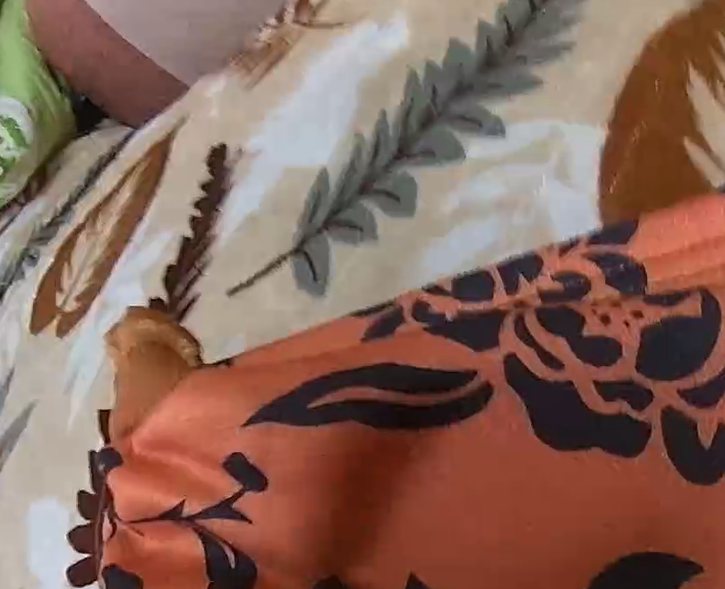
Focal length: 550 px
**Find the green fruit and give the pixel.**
No green fruit in view, so I can't say.

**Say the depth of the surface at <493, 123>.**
18.8 centimetres

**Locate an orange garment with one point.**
<571, 538>

